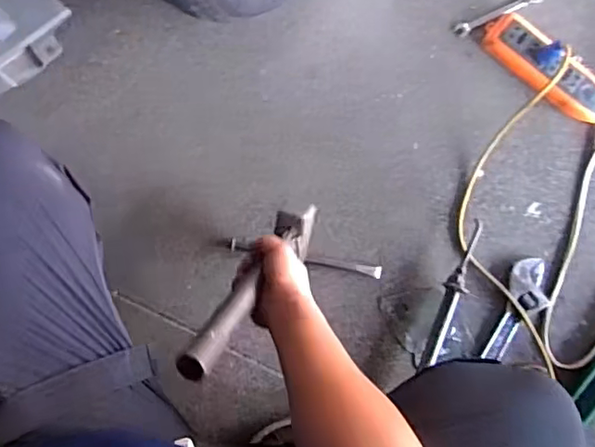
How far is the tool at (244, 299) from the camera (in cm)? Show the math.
Edge pixels: (312, 204), (189, 380)
True span across the view ≈ 25.6 cm
Span in pixels = √((312 - 189)² + (380 - 204)²) = 215 px
Focal length ≈ 590 px
Distance from the camera = focal length × true span / span in pixels = 590 × 25.6 / 215 = 70.3 cm
